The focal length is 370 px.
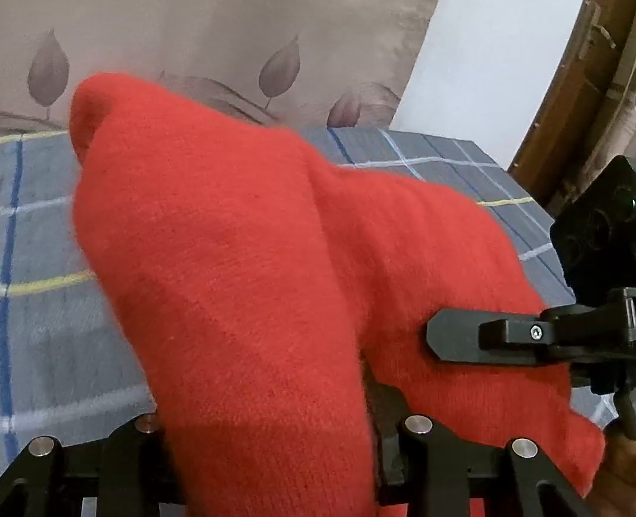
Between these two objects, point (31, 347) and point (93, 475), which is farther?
point (31, 347)

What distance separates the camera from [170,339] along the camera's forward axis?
0.07 metres

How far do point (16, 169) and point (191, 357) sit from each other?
37.8 centimetres

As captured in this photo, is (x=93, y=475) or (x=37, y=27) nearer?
(x=93, y=475)

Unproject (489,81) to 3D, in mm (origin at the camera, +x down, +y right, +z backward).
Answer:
(-355, 358, -630)

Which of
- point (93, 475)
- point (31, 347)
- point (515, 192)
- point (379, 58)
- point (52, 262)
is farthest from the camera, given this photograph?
point (515, 192)

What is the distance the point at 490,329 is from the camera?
121 millimetres

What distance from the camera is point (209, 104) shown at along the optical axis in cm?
42.1

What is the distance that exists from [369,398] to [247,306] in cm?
4.2

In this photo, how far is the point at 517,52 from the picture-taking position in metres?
0.60

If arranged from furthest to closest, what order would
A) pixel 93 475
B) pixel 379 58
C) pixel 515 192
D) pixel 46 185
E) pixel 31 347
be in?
pixel 515 192 → pixel 379 58 → pixel 46 185 → pixel 31 347 → pixel 93 475

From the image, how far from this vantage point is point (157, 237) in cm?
7.4

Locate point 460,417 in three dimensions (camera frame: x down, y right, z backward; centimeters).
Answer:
(5.7, 5.3, -11.8)

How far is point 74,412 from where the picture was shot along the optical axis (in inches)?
6.28

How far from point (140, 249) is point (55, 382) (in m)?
0.17

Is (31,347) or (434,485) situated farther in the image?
(31,347)

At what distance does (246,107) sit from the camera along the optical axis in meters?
0.45

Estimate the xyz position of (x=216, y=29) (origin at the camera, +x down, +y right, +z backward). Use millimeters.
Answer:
(-262, -110, -347)

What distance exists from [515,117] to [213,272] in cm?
91.2

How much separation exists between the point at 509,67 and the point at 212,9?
616mm

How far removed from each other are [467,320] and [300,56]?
1.356 feet

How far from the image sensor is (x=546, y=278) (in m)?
0.40

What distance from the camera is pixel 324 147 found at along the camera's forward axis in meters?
0.48
